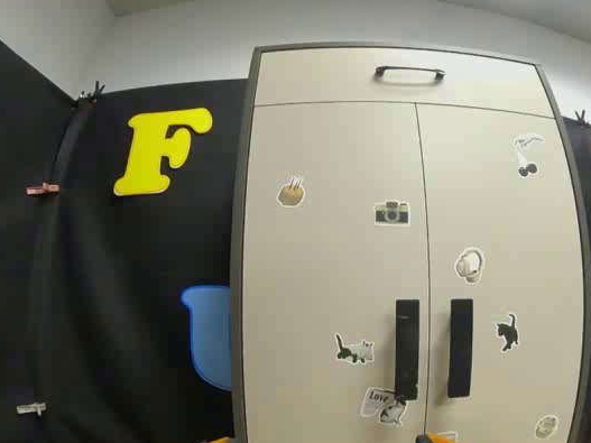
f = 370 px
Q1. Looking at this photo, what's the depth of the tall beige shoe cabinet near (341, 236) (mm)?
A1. ~487 millimetres.

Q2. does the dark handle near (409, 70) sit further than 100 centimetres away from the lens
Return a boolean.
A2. False

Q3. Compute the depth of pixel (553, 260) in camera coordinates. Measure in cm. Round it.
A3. ~43 centimetres.

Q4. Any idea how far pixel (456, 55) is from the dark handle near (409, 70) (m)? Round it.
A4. ~0.11 metres.

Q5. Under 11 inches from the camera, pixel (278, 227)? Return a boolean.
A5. False

